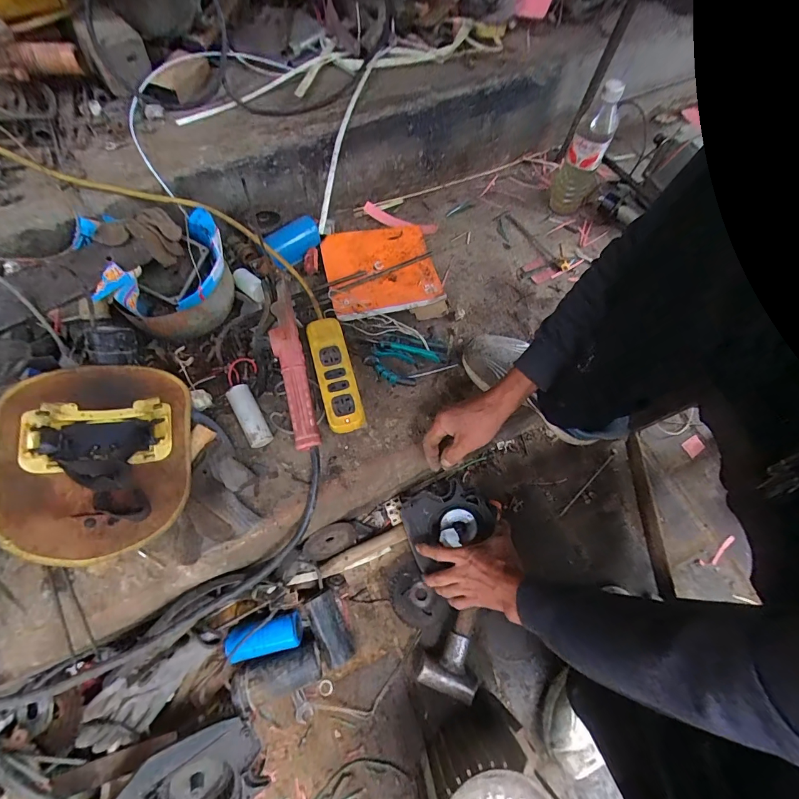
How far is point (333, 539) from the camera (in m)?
0.63
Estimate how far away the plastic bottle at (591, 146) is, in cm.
71.7
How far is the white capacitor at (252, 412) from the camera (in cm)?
58.4
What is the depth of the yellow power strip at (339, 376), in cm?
61.2
